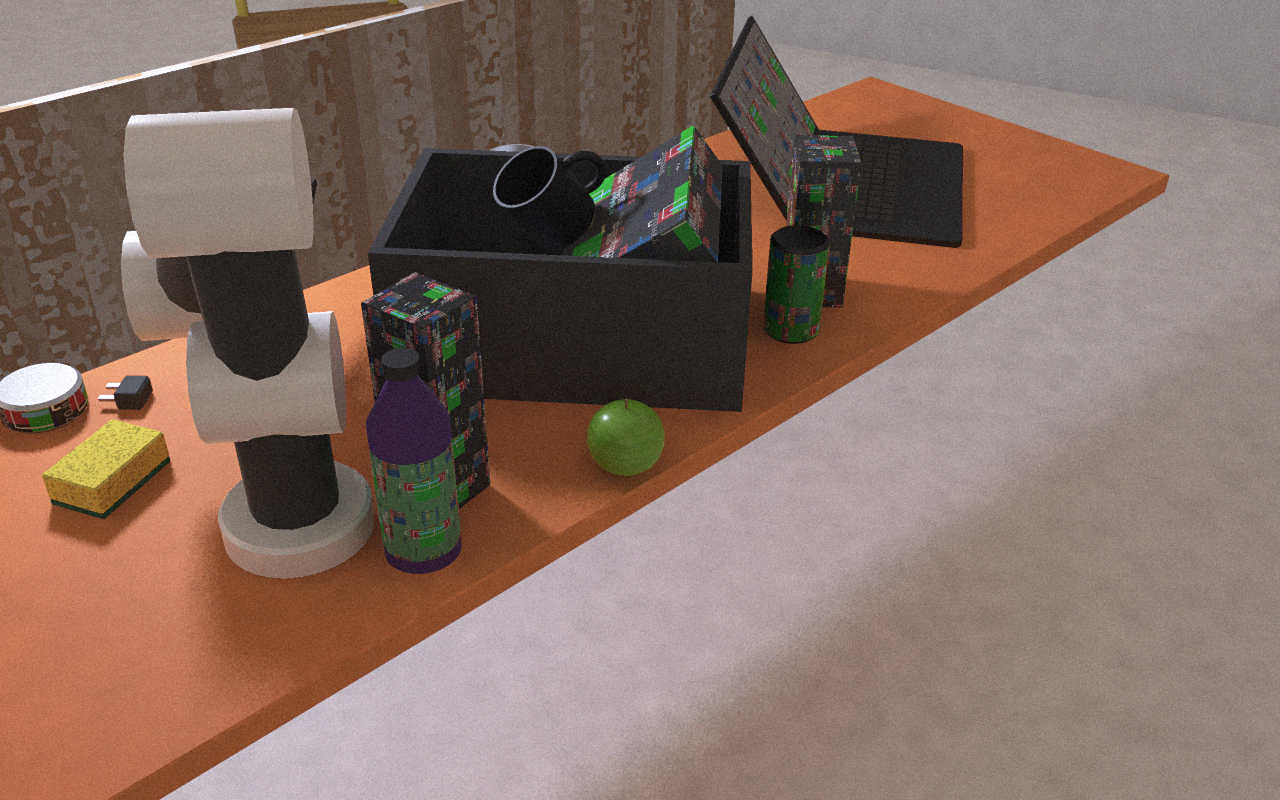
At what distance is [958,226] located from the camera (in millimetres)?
1592

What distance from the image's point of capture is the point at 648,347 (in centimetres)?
121.8

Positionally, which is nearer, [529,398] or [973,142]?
[529,398]

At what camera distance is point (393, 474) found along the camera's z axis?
0.99 m

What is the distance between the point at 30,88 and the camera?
383.6 cm

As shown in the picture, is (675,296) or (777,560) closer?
(675,296)

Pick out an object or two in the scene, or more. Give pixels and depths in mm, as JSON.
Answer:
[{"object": "laptop", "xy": [893, 168], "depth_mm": 1741}, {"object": "mug", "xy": [557, 200], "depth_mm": 1242}]

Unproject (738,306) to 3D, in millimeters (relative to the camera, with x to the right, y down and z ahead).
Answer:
(98, -93, 1183)

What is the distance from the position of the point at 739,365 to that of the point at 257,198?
552 millimetres

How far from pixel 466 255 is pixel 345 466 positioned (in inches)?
9.36

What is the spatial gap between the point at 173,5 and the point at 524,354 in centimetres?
400.7

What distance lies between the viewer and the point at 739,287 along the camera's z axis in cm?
117.1

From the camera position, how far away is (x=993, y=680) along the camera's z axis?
1.84 meters

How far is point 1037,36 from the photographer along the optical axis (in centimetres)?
388.9

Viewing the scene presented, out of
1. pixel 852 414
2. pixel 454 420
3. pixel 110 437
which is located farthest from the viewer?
pixel 852 414

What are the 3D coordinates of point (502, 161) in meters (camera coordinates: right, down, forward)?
(-0.159, -0.276, 1.379)

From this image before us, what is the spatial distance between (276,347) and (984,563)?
57.86 inches

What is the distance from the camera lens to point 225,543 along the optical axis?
105.1cm
